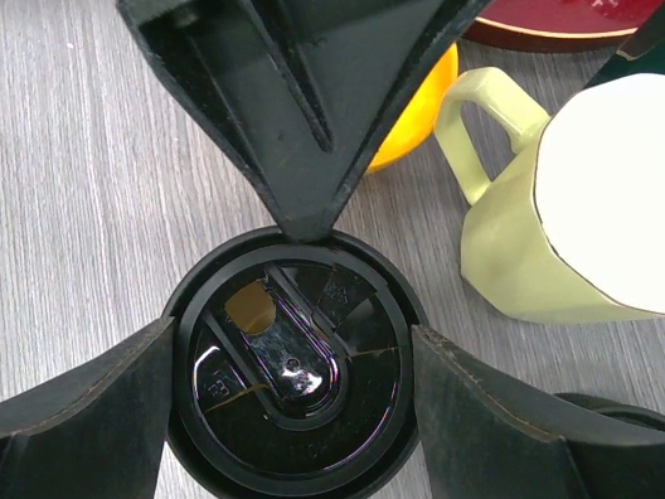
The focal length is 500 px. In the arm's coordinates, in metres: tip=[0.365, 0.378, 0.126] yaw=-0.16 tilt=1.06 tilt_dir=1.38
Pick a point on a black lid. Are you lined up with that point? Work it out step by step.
Black lid: pixel (292, 391)
Going straight down, the gripper lands at: (291, 337)
Error right in the picture ≈ 0.000 m
Error up in the picture ≈ -0.015 m
Picture right, in the arm's axes = (cos(yaw), sin(yaw)) = (cos(-0.16), sin(-0.16)) = (0.987, -0.159)
Picture up, in the arm's axes = (-sin(yaw), cos(yaw)) = (0.159, 0.987)
Move = error right * picture right + error up * picture up = 0.000 * (0.987, -0.159) + (-0.015) * (0.159, 0.987) = (-0.002, -0.015) m
Target = tip + move = (0.365, 0.378) + (-0.002, -0.015) = (0.363, 0.363) m
Length of the move = sqrt((-0.002)^2 + (-0.015)^2) = 0.015 m
Lined up (within 0.02 m)? 0.015 < 0.02, so yes
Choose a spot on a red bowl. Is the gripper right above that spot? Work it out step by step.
Red bowl: pixel (562, 8)
Going straight down, the gripper lands at: (291, 337)
Error right in the picture ≈ 0.164 m
Error up in the picture ≈ 0.204 m
Picture right, in the arm's axes = (cos(yaw), sin(yaw)) = (cos(-0.16), sin(-0.16)) = (0.987, -0.159)
Picture up, in the arm's axes = (-sin(yaw), cos(yaw)) = (0.159, 0.987)
Move = error right * picture right + error up * picture up = 0.164 * (0.987, -0.159) + 0.204 * (0.159, 0.987) = (0.194, 0.175) m
Target = tip + move = (0.365, 0.378) + (0.194, 0.175) = (0.559, 0.553) m
Length of the move = sqrt(0.194^2 + 0.175^2) = 0.261 m
Lined up (within 0.02 m)? 0.261 >= 0.02, so no
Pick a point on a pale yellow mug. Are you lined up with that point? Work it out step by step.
Pale yellow mug: pixel (576, 216)
Going straight down, the gripper lands at: (291, 337)
Error right in the picture ≈ 0.092 m
Error up in the picture ≈ 0.040 m
Picture right, in the arm's axes = (cos(yaw), sin(yaw)) = (cos(-0.16), sin(-0.16)) = (0.987, -0.159)
Picture up, in the arm's axes = (-sin(yaw), cos(yaw)) = (0.159, 0.987)
Move = error right * picture right + error up * picture up = 0.092 * (0.987, -0.159) + 0.040 * (0.159, 0.987) = (0.097, 0.025) m
Target = tip + move = (0.365, 0.378) + (0.097, 0.025) = (0.462, 0.403) m
Length of the move = sqrt(0.097^2 + 0.025^2) = 0.100 m
Lined up (within 0.02 m)? 0.100 >= 0.02, so no
